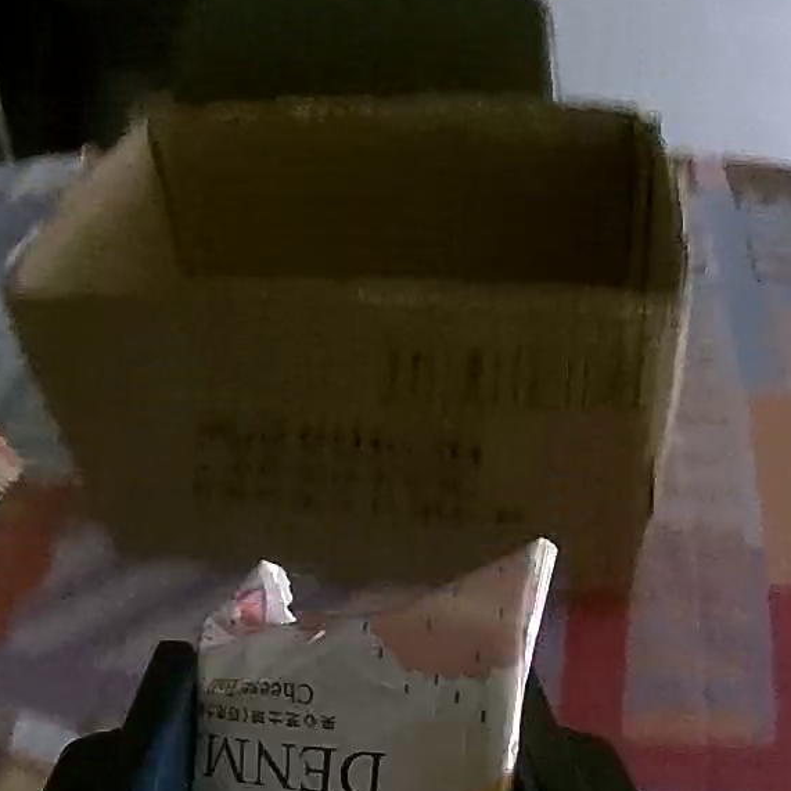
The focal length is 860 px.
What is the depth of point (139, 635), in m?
0.35
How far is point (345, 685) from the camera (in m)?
0.10
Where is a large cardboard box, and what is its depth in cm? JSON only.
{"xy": [360, 340], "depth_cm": 26.1}
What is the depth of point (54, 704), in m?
0.33
